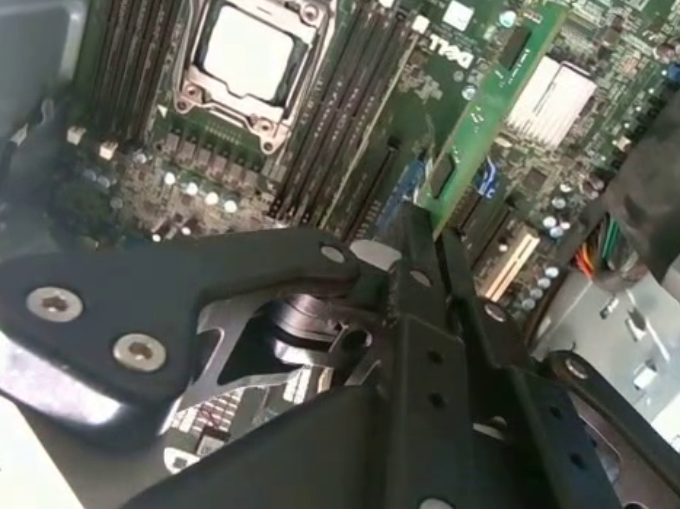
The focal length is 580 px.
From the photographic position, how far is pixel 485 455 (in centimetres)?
8.9

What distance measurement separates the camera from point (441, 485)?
0.226 feet

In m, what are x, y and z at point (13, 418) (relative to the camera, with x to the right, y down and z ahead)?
(-0.040, 0.020, 0.074)

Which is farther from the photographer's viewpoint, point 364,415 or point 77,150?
point 77,150

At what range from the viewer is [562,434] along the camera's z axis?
0.288ft

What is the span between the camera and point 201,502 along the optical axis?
63mm

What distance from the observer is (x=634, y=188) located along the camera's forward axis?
0.946 feet

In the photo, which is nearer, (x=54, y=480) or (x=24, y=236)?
(x=54, y=480)

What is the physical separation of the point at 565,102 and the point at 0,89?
11.53 inches

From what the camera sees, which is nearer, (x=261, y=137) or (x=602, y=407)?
(x=602, y=407)

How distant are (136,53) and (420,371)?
1.025 feet

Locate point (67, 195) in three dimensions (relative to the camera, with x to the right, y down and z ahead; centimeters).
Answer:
(-17.9, -3.9, 39.5)

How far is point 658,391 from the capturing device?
9.69 inches

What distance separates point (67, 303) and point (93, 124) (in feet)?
1.051

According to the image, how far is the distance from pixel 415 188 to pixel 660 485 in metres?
0.248

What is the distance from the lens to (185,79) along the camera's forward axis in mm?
343

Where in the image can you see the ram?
[503,87]

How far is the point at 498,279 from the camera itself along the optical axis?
1.192 ft
